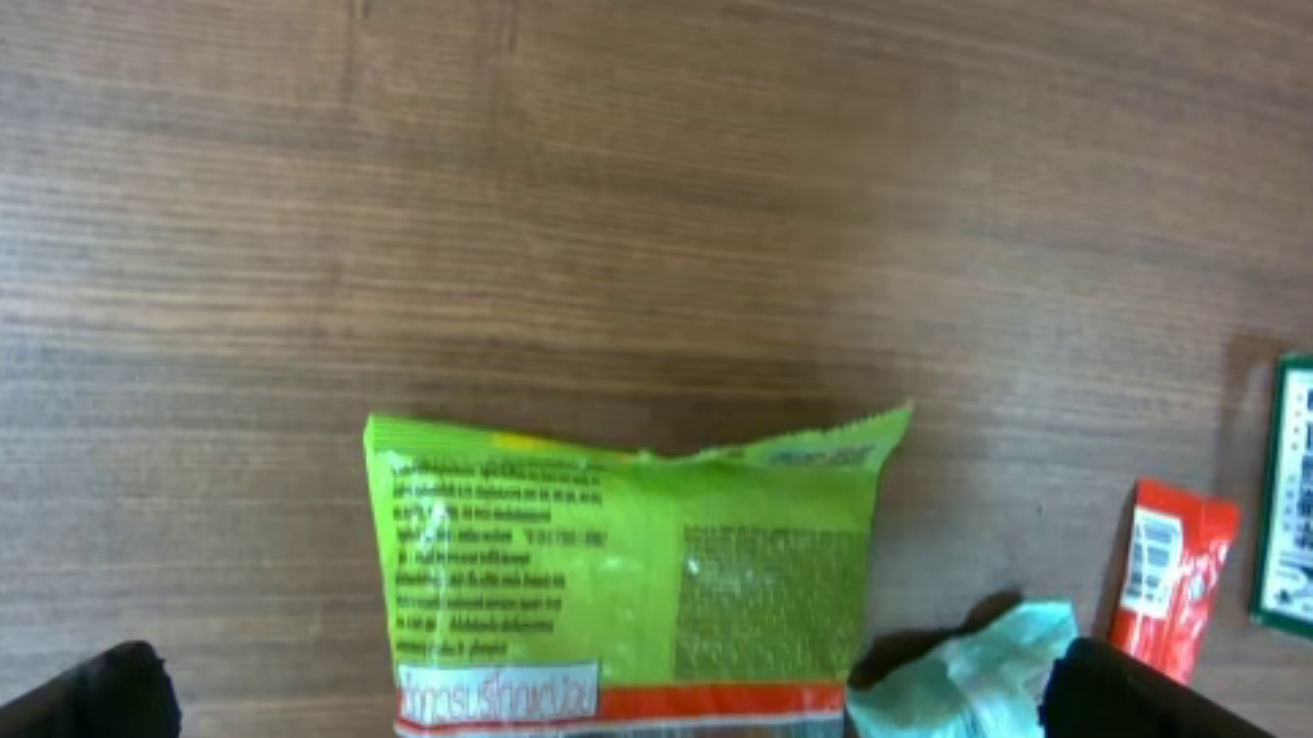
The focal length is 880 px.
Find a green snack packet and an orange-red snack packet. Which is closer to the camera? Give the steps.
Green snack packet: pixel (628, 584), depth ≈ 20.7 cm
Orange-red snack packet: pixel (1184, 525), depth ≈ 28.4 cm
Compare the depths: 20.7 < 28.4
Answer: green snack packet
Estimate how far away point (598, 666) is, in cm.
20.3
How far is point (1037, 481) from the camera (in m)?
0.277
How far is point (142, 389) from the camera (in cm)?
20.2
